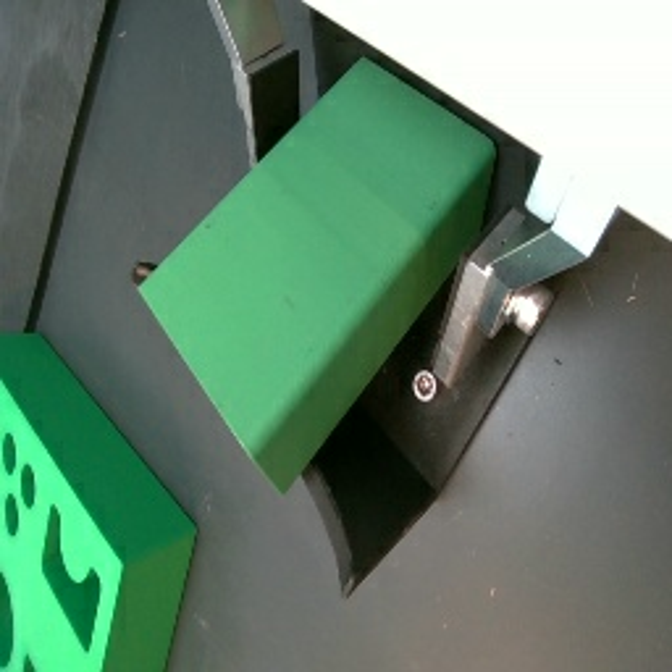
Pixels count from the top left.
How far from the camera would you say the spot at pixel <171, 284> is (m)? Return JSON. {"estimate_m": 0.123}
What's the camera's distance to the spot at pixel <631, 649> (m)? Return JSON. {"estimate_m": 0.137}
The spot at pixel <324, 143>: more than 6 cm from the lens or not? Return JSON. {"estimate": true}
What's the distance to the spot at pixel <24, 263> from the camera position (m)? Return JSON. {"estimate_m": 0.341}
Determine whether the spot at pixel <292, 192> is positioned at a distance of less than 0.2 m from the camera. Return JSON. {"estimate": true}
